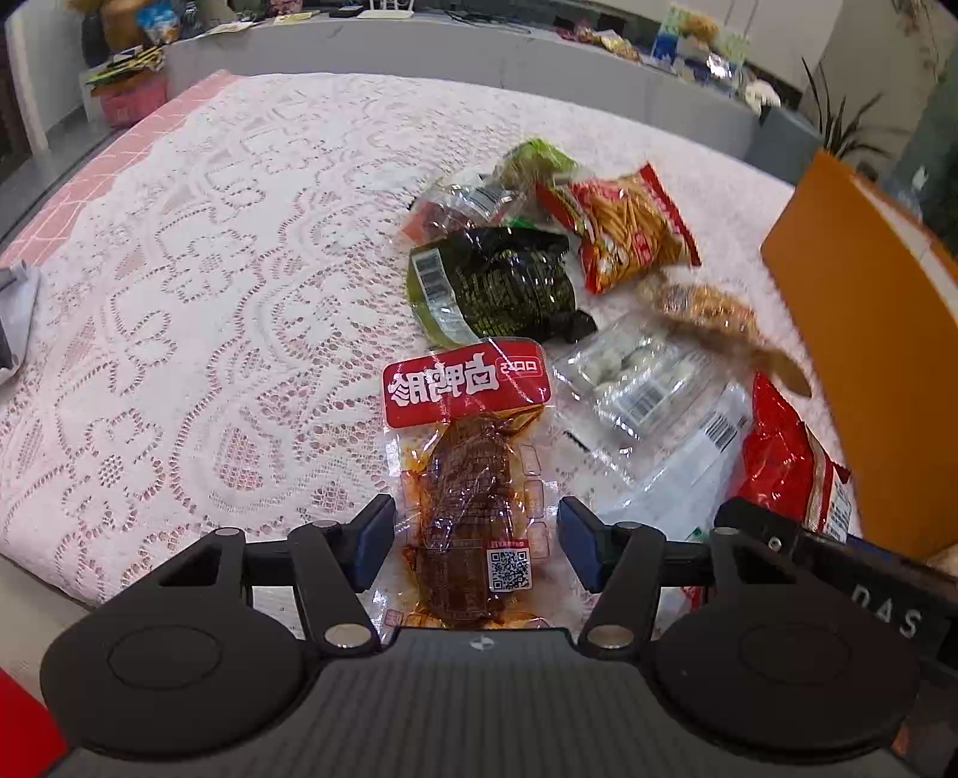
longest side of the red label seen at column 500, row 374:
6.5 centimeters
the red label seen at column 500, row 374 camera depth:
16.5 centimeters
